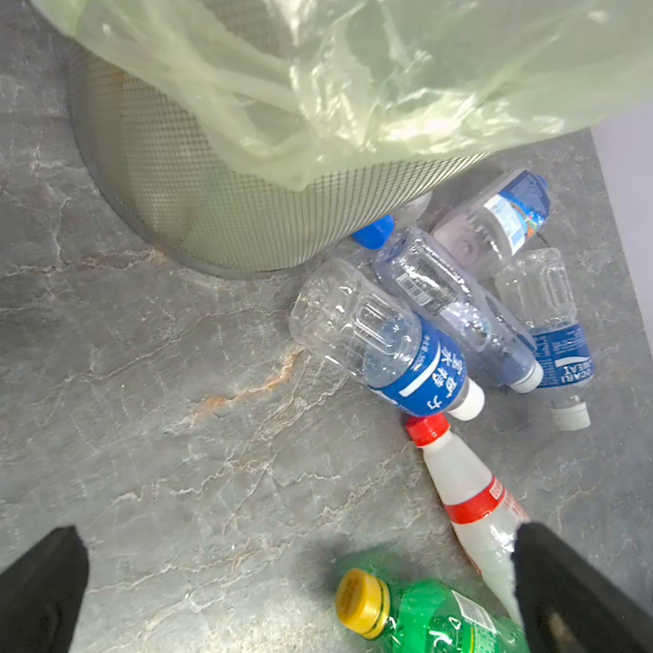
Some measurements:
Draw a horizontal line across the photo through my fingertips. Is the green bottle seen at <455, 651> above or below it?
below
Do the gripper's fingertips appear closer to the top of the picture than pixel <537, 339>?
no
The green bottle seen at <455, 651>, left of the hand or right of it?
right
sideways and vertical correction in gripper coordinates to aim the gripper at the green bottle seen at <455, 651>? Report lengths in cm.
10.0 cm to the right; 19.8 cm down
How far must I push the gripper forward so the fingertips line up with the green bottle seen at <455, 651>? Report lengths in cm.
8.2 cm
